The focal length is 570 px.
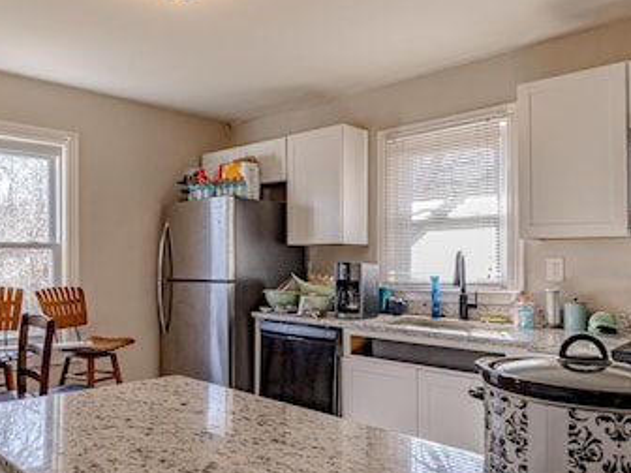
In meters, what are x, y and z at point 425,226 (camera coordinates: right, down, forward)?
(0.68, -0.07, 3.84)

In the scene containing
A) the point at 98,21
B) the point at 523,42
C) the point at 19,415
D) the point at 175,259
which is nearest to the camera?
the point at 19,415

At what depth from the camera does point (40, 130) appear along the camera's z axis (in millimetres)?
3600

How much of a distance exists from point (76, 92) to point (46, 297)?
1.49 metres

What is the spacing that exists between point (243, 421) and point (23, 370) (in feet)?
5.89

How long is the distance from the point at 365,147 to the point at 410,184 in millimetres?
413

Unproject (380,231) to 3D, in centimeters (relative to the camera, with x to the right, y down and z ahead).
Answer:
(41, -3, 399)

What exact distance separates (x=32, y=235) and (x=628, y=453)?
371cm

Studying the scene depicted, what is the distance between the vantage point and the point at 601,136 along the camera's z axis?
2.86 metres

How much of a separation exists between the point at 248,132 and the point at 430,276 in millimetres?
2030

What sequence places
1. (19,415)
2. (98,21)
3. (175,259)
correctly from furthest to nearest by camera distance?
(175,259), (98,21), (19,415)

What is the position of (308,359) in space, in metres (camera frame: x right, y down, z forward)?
(-0.06, 0.74, 3.44)

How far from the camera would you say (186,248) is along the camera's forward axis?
4059 millimetres

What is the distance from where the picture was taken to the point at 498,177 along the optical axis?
140 inches

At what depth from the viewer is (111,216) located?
13.2ft

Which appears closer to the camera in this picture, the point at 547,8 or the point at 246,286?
the point at 547,8

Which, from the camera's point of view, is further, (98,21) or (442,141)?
(442,141)

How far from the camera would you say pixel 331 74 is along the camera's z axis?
3.78m

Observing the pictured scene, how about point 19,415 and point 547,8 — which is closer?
point 19,415

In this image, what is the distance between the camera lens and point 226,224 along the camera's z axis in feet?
12.5

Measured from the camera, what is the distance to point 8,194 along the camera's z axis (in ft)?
11.5

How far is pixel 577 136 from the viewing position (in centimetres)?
293

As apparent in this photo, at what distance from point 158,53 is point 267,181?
1322 millimetres
